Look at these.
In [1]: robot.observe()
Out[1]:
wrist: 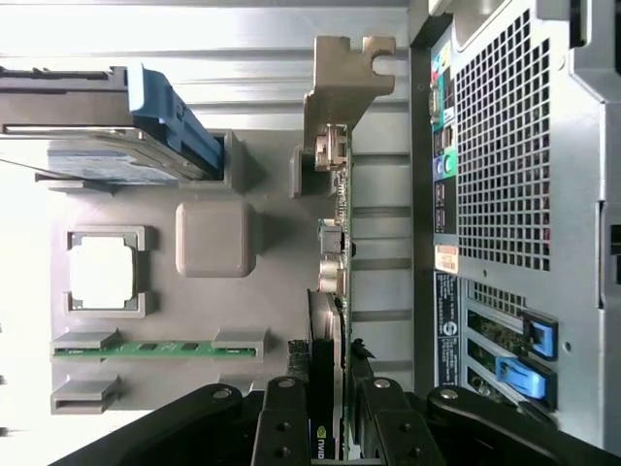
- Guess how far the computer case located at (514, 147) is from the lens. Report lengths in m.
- 0.174 m.
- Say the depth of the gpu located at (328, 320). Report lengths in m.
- 0.140 m.
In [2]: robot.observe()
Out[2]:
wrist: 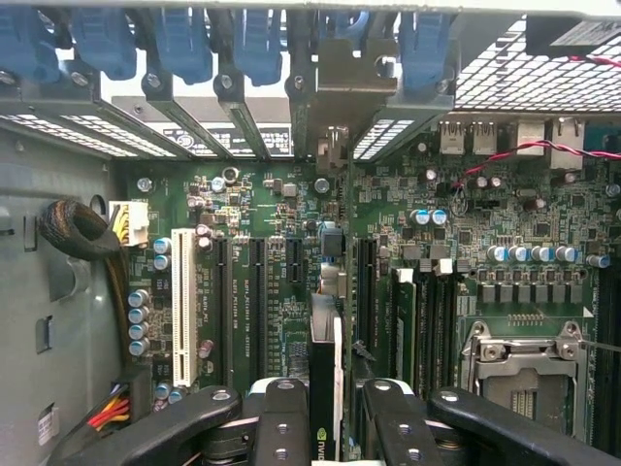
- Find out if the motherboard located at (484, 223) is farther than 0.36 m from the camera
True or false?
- False.
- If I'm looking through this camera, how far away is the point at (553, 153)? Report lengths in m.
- 0.191 m.
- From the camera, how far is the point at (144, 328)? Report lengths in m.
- 0.214 m.
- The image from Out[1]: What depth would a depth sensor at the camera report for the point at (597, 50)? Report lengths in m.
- 0.137 m.
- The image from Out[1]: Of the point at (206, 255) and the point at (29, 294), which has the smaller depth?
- The point at (206, 255).
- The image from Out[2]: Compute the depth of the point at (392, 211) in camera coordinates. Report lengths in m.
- 0.219 m.
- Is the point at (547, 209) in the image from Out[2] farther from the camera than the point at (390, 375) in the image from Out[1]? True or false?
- False.
